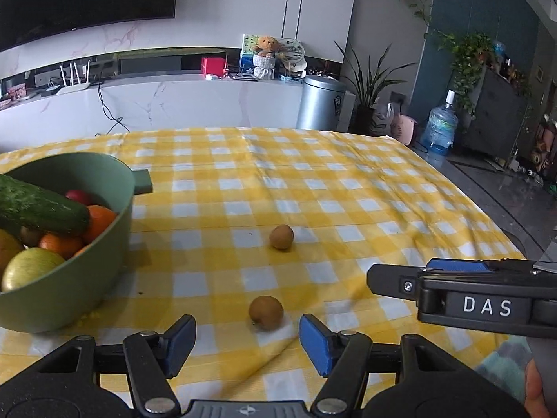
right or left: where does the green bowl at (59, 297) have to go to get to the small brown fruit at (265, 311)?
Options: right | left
right
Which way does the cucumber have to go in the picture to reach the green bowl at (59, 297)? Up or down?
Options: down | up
down
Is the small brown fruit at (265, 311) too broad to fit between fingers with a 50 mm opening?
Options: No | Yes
No
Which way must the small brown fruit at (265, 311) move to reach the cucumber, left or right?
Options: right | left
left
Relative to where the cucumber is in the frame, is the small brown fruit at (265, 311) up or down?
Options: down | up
down
